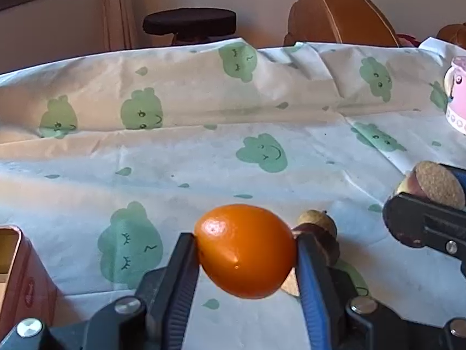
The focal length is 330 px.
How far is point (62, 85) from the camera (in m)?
0.318
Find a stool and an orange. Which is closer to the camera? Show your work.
Stool: pixel (190, 24), depth ≈ 184.3 cm
Orange: pixel (244, 243), depth ≈ 10.6 cm
Depths: 10.6 < 184.3
Answer: orange
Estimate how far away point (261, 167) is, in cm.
28.2
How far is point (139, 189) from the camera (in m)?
0.245
